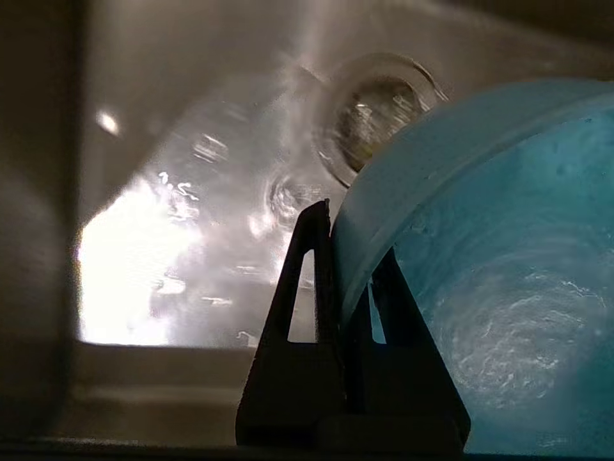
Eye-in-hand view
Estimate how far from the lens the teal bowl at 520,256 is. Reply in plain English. From the lens, the teal bowl at 520,256 is about 16.3 centimeters away.
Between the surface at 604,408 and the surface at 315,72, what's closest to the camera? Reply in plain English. When the surface at 604,408 and the surface at 315,72 are compared by distance to the camera, the closer is the surface at 604,408.
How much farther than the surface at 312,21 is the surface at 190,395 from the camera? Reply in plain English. The surface at 190,395 is farther from the camera than the surface at 312,21 by 5.1 centimeters.
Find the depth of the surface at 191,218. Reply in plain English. From the lens, the surface at 191,218 is about 34.3 centimeters away.
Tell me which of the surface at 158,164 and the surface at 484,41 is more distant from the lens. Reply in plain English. Comparing the surface at 484,41 and the surface at 158,164, the more distant object is the surface at 484,41.
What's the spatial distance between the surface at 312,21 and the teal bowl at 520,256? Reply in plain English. The 3D distance between the surface at 312,21 and the teal bowl at 520,256 comes to 25.0 centimeters.
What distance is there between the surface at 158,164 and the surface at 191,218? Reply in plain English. The direct distance between the surface at 158,164 and the surface at 191,218 works out to 5.0 centimeters.
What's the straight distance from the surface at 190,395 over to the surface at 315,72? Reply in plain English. The 3D distance between the surface at 190,395 and the surface at 315,72 comes to 30.5 centimeters.
